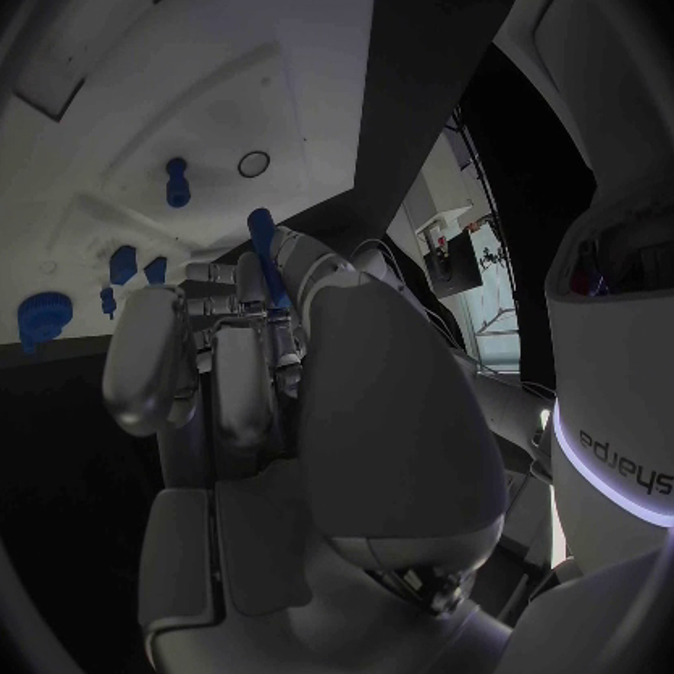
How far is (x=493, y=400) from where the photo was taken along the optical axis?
0.39m

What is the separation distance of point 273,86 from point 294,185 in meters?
0.09

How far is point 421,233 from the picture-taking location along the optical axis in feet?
5.16

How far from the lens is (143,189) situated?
83 mm

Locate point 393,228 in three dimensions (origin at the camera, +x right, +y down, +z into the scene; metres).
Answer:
(0.385, -0.578, 1.367)

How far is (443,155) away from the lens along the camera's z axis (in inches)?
50.87

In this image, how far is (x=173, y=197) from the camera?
0.274ft

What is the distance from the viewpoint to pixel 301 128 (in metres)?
0.12

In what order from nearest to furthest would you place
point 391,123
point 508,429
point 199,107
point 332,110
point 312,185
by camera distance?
point 199,107 < point 332,110 < point 391,123 < point 312,185 < point 508,429

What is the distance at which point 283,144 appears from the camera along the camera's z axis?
0.12m

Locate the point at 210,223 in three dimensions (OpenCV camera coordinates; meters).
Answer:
(-0.105, -0.076, 0.154)

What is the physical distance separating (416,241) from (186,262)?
1558 millimetres

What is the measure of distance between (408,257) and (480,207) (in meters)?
1.75

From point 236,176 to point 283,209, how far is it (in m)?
0.08

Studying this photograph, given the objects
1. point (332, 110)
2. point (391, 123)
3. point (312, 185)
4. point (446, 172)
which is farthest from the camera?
point (446, 172)

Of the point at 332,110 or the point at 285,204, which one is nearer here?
the point at 332,110

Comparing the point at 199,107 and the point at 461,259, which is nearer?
the point at 199,107

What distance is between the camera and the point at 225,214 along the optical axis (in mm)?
153

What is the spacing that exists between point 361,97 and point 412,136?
0.09 metres

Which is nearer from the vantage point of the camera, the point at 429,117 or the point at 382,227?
the point at 429,117

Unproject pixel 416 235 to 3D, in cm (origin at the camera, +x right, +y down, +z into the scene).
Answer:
(58.6, -59.2, 147.3)

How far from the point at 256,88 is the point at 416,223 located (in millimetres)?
1599

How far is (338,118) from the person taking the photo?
12.1 cm
